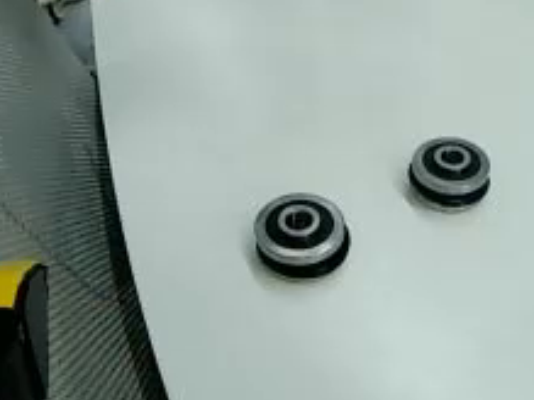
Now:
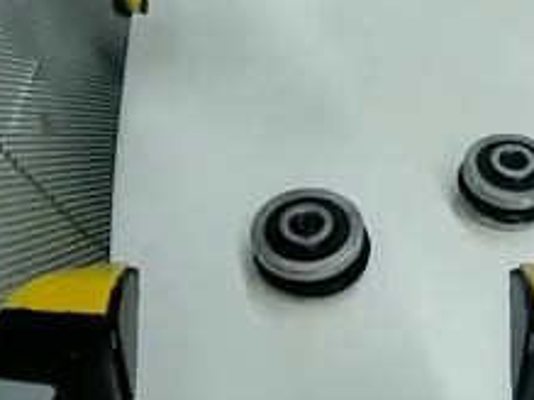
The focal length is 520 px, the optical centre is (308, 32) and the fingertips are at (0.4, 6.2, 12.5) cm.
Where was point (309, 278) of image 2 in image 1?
[305, 263]
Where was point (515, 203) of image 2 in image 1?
[456, 190]
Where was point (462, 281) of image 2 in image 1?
[425, 258]
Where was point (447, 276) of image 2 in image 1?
[412, 255]
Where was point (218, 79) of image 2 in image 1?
[186, 102]
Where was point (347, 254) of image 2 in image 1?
[333, 242]
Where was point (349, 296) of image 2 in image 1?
[338, 277]
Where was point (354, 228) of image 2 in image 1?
[336, 221]
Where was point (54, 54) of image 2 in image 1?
[30, 98]
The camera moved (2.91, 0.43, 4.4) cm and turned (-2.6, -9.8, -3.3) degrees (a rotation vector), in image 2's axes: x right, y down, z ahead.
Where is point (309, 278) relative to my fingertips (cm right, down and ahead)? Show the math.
Match in image 1: (305, 263)
Lens distortion: noticeable, but triangulation still works here
Without the rotation = (305, 263) rotated by (2.6, 9.8, 3.3) degrees = (381, 240)
Shift in x = 381 - 309 = 72 px
Pixels from centre = 381 - 308 = 73 px
Depth = (focal length * move right - pixels from centre * move ahead) / shift = (520 * 2.91 - 73 * 4.4) / 72 = (1513.2 - 321.2) / 72 = 1192 / 72 = 16.6 cm
Right of the camera ≈ 0.1 cm
Down from the camera ≈ 8.6 cm
Offset = (right, down, depth) - fingertips = (0.1, 8.6, 16.6) - (0.4, 6.2, 12.5) = (-0.3, 2.4, 4.1) cm
If I closed now, would that point be between the fingertips? no
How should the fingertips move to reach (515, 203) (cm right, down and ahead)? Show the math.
Match in image 1: (456, 190)
Lens distortion: too large to triangulate
Depth by eye ≈ 18.5 cm
Right of the camera ≈ 8.2 cm
Down from the camera ≈ 6.8 cm
Offset = (right, down, depth) - fingertips = (8.2, 6.8, 18.5) - (0.4, 6.2, 12.5) = (7.8, 0.6, 6.0) cm
If I closed now, would that point be between the fingertips? no
